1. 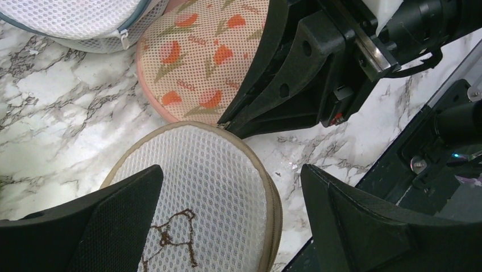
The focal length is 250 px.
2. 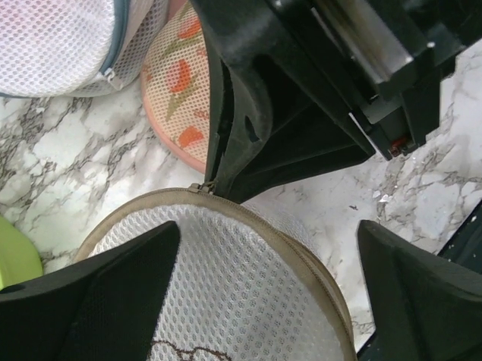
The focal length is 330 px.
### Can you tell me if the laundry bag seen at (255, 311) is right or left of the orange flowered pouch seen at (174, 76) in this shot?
Right

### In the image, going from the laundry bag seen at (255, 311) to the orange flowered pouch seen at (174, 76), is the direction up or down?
Up

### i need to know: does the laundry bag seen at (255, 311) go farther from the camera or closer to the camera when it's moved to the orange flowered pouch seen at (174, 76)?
Farther

